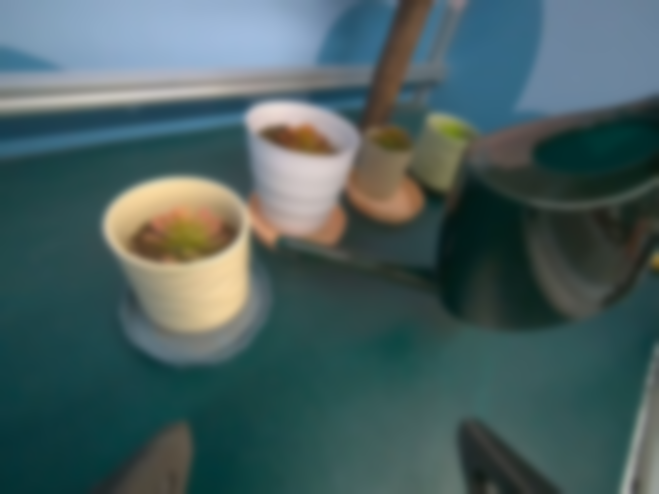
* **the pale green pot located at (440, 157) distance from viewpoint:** 49.8 cm
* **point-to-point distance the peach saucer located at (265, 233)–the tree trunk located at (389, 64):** 34.8 cm
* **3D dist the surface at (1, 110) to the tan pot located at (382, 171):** 47.4 cm
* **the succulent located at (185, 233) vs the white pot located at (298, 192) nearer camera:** The succulent
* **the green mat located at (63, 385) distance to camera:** 21.1 cm
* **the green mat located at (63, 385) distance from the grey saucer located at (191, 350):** 9.4 cm
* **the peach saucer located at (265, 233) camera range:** 35.3 cm
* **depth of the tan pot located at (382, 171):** 43.6 cm
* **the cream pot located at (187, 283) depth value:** 20.5 cm
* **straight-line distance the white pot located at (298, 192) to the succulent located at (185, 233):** 12.5 cm
